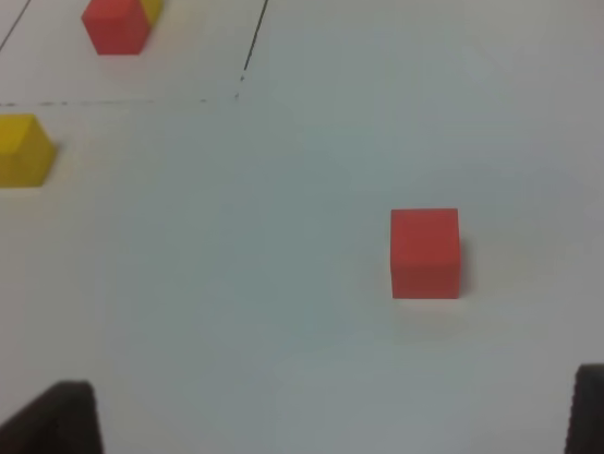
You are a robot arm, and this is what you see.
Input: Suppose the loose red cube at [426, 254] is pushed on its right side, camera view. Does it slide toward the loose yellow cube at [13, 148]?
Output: yes
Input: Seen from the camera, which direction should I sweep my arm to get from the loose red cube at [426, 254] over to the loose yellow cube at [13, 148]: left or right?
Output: left
